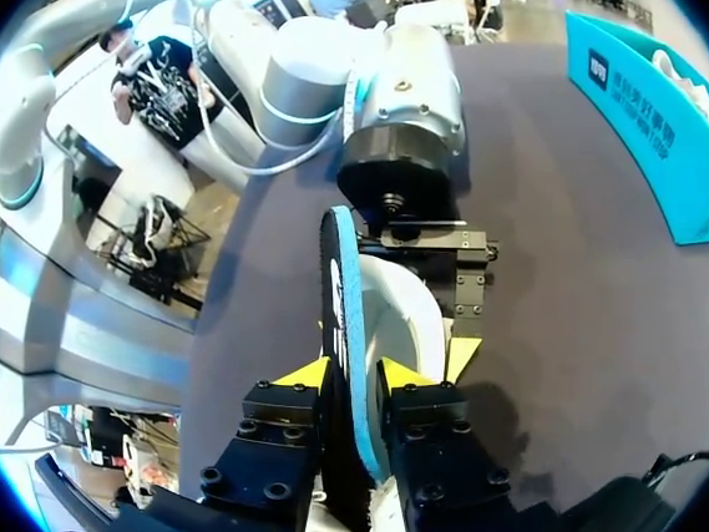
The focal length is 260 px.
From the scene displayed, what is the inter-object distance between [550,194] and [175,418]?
1307 mm

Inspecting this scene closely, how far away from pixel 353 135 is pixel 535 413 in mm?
238

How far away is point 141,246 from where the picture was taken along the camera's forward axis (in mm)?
1474

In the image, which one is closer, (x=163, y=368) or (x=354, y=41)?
(x=354, y=41)

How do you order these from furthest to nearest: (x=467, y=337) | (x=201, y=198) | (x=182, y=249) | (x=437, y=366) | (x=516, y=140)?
(x=201, y=198)
(x=182, y=249)
(x=516, y=140)
(x=467, y=337)
(x=437, y=366)

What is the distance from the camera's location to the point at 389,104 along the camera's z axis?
187 millimetres

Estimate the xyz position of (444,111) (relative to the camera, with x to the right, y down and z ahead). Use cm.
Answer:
(7.4, -12.8, 18.0)

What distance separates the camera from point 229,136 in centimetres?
126.6

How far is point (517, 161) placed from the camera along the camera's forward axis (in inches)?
9.63

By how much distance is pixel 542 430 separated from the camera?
0.134 metres

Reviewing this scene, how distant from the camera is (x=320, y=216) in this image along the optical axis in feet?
1.081

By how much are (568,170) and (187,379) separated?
0.578 m

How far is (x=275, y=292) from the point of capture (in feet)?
0.997

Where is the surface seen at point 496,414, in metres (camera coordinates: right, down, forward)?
(0.110, 0.116, 0.158)

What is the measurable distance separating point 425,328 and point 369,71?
235 mm

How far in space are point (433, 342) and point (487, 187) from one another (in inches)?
7.93

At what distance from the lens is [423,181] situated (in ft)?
0.444

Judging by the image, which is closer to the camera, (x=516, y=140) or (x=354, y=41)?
(x=354, y=41)

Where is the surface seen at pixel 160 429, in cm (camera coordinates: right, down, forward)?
(-122.4, 103.1, 106.2)

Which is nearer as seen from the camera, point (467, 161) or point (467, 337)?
point (467, 337)

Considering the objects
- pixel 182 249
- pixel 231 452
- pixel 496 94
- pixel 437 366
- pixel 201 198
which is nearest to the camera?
pixel 231 452

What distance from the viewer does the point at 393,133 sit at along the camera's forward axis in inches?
5.12

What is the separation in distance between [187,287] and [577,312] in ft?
7.313
